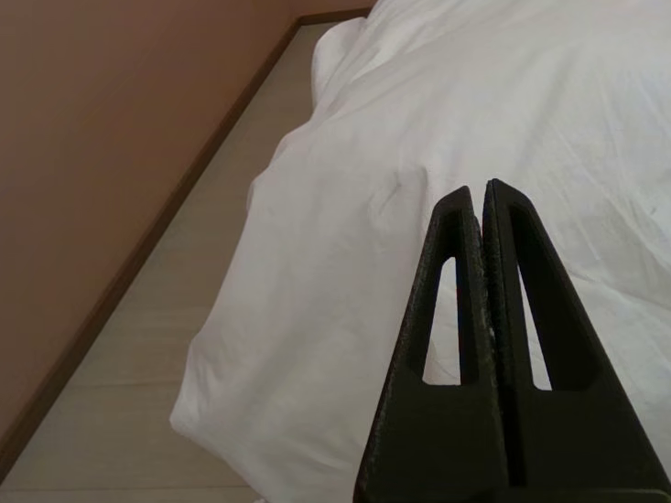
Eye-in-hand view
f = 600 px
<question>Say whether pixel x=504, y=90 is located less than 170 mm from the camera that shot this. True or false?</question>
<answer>false</answer>
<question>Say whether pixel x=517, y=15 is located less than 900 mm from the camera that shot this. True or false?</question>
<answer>true</answer>
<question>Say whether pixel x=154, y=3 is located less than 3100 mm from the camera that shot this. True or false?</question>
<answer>true</answer>
